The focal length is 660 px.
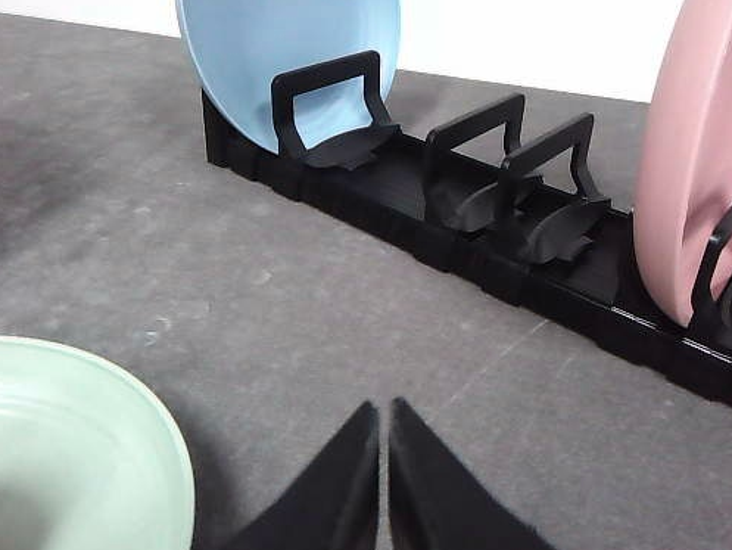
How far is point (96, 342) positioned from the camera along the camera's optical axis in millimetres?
321

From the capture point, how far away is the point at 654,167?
0.831 feet

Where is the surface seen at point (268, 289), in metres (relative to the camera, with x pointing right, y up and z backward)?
(-0.053, -0.008, -0.363)

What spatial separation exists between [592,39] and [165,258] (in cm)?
48.3

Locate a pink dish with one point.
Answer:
(713,133)

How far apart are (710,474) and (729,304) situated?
96 mm

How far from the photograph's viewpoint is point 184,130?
0.544 metres

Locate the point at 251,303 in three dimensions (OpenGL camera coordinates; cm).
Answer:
(-6.1, -1.5, -35.3)

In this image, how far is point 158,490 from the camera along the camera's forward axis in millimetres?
239

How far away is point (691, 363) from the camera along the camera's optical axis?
0.310m

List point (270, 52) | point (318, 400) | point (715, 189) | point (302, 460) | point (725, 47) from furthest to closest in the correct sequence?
point (270, 52), point (715, 189), point (318, 400), point (302, 460), point (725, 47)

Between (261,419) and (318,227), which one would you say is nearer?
(261,419)

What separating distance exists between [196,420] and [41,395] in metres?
0.061

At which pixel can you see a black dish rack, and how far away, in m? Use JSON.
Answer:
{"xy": [514, 230], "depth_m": 0.359}

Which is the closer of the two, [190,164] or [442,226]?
[442,226]

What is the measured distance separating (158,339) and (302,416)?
0.086 m

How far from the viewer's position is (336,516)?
0.275ft

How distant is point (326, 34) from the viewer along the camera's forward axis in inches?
19.72

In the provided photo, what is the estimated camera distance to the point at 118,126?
0.541 metres
